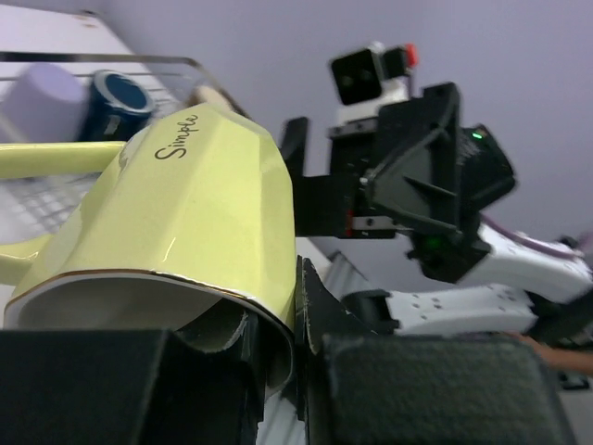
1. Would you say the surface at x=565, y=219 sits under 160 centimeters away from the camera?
yes
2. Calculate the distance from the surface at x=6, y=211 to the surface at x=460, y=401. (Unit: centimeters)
48 centimeters
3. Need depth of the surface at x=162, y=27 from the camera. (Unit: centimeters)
75 centimeters
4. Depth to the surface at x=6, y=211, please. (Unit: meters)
0.38 meters
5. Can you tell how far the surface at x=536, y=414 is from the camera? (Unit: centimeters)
3 centimeters
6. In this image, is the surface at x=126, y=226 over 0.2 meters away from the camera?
no
